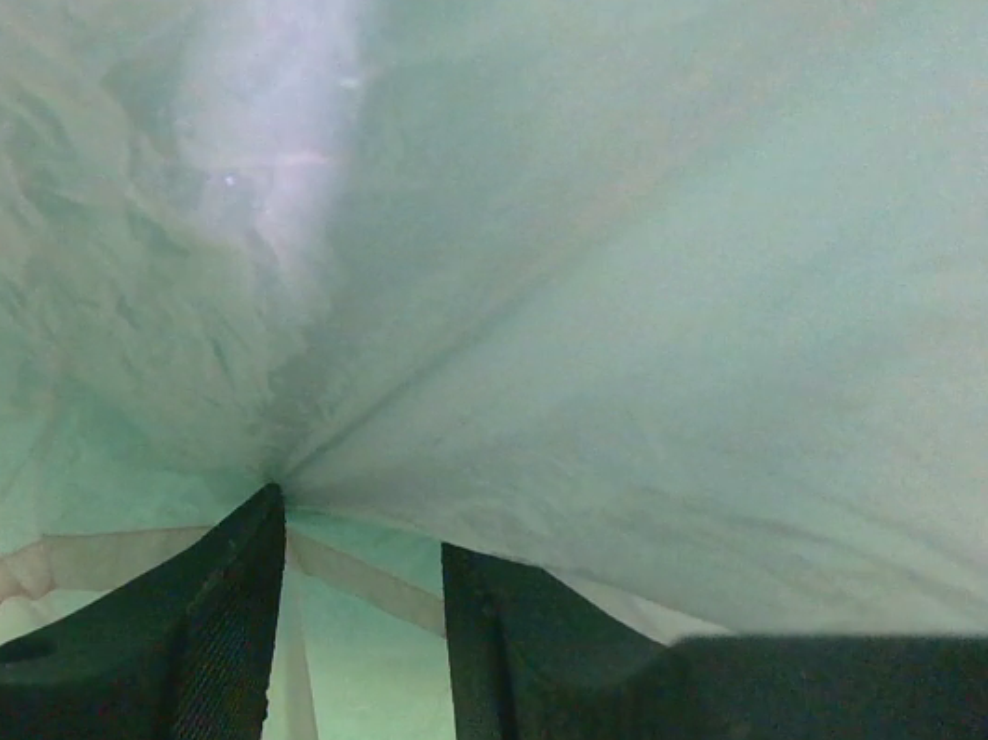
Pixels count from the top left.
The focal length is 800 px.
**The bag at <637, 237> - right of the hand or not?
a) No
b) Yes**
b

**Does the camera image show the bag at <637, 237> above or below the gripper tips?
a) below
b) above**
b

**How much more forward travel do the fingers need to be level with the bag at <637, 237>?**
0.9 centimeters

